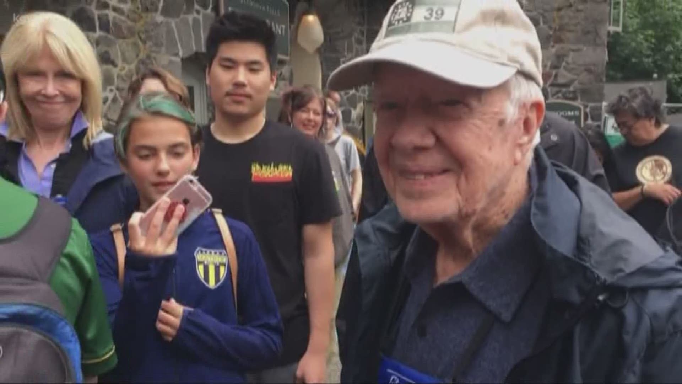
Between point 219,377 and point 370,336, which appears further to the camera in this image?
point 219,377

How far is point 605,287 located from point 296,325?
1703mm

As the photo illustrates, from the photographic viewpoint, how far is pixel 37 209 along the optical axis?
147 centimetres

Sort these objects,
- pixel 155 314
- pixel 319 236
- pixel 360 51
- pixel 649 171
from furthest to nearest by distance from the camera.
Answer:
pixel 360 51 > pixel 649 171 > pixel 319 236 > pixel 155 314

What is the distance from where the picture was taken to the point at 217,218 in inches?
84.4

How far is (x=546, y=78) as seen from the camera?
12.4 m

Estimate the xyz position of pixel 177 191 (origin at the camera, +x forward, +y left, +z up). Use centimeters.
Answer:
(194, 42, 0)

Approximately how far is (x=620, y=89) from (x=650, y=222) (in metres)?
10.3

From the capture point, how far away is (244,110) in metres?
2.62

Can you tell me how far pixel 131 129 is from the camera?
6.97 ft

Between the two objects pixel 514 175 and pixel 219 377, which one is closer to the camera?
pixel 514 175

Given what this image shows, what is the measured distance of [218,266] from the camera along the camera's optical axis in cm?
207

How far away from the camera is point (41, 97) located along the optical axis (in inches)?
86.7

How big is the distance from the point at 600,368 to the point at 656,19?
4126 centimetres

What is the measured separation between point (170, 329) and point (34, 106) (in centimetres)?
83

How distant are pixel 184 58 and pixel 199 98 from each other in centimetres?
52

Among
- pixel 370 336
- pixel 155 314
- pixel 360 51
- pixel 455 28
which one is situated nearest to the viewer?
pixel 455 28

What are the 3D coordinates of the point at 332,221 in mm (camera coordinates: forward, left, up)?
(3500, 41, -138)

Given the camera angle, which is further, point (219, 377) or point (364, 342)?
point (219, 377)

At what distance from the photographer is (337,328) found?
1.76m

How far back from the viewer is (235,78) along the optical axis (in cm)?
265

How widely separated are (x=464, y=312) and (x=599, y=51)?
38.7 feet

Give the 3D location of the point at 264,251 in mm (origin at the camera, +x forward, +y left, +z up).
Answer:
(2639, 271, -210)
